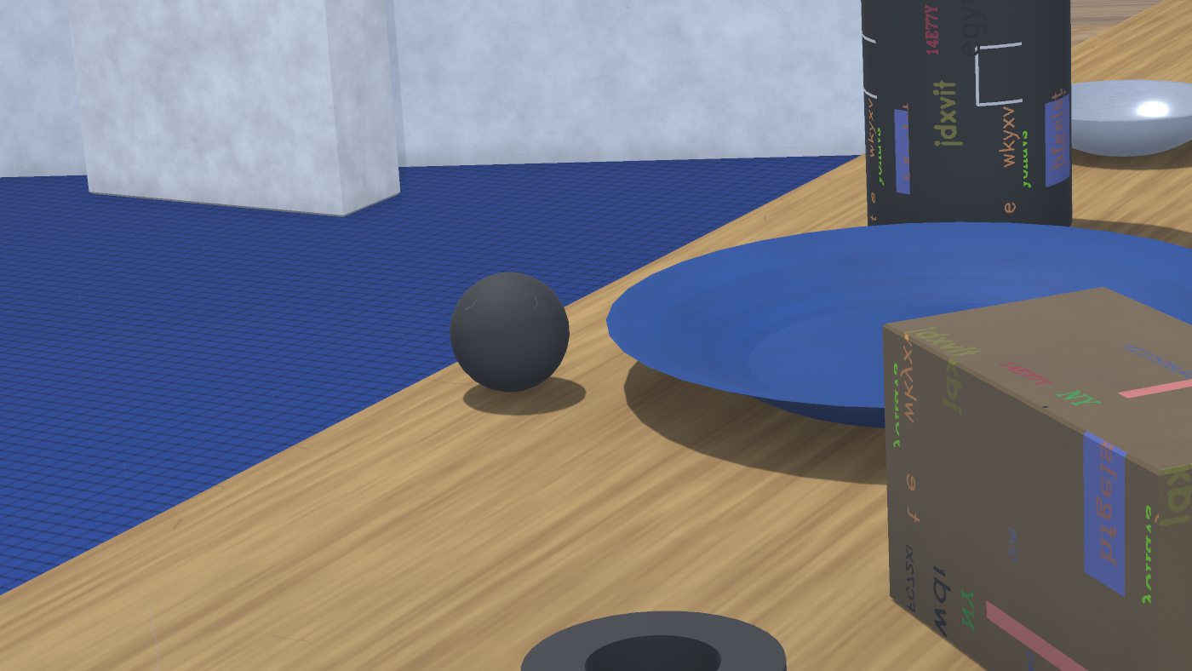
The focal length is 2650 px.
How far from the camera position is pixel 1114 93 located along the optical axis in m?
1.211

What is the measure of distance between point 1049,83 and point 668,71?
10.050 feet

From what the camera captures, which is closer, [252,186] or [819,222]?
[819,222]

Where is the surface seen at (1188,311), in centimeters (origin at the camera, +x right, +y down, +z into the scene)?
(19.8, -0.8, 88.6)

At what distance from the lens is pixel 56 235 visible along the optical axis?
12.621 feet

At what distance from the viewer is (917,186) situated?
39.60 inches

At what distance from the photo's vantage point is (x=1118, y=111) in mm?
1207

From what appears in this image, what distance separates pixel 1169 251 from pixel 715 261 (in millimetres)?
160

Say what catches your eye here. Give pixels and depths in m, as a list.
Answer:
- plate (856, 285): 0.954 m
- ball (509, 332): 0.864 m

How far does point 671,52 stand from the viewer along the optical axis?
4.035 meters

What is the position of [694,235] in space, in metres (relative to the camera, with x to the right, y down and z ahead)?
(0.135, -0.137, 3.633)

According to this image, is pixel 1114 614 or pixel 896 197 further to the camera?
pixel 896 197

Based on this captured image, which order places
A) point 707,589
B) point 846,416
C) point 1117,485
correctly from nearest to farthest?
point 1117,485 < point 707,589 < point 846,416

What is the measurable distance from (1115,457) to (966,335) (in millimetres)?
92

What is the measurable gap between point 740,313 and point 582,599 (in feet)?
0.781

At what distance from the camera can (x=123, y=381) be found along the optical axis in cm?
313.4

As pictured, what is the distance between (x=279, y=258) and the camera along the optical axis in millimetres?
3645

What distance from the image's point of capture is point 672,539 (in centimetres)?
74.7
